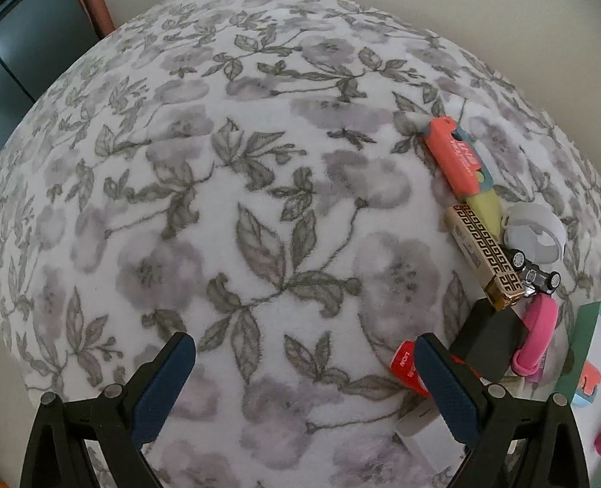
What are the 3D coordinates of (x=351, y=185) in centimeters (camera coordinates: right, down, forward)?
(3.5, -4.1, 18.0)

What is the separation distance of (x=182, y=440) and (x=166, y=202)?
0.555 ft

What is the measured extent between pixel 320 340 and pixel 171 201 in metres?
0.142

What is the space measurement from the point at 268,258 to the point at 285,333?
48mm

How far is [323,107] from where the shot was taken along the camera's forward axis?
187 millimetres

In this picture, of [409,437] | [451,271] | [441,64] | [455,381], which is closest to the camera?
[455,381]

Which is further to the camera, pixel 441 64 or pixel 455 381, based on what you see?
pixel 441 64

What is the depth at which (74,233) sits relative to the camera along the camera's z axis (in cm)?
17.3

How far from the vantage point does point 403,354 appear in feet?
0.434

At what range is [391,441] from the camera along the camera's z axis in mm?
128

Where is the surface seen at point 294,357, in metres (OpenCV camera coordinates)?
(-0.003, 0.067, 0.147)

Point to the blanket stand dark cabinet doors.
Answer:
(15, 63)

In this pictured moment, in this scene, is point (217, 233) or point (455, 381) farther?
point (217, 233)

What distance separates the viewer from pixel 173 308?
15.5 centimetres

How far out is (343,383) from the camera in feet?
0.464

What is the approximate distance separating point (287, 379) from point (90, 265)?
176 mm

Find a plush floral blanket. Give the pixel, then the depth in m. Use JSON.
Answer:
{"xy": [261, 231], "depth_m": 0.170}

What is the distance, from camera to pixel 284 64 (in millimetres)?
227

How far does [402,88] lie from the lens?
0.709ft
